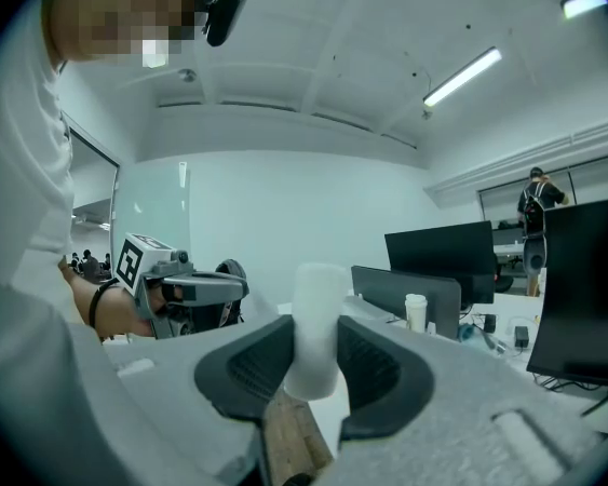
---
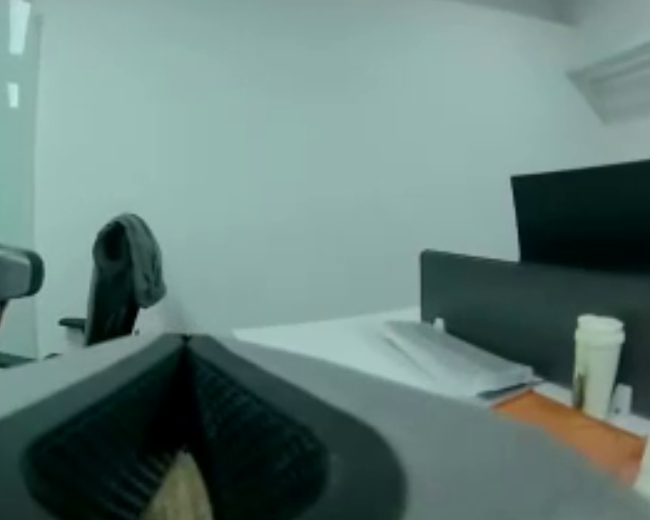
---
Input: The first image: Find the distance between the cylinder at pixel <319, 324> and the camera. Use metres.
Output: The cylinder at pixel <319, 324> sits 0.10 m from the camera.
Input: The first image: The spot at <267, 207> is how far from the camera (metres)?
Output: The camera sees the spot at <267, 207> at a depth of 1.99 m.
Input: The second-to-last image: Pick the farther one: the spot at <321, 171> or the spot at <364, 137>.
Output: Of the spot at <321, 171> and the spot at <364, 137>, the camera is farther from the spot at <364, 137>.
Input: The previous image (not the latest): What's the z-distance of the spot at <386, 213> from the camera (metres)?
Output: Relative to the camera, the spot at <386, 213> sits at a depth of 2.46 m.
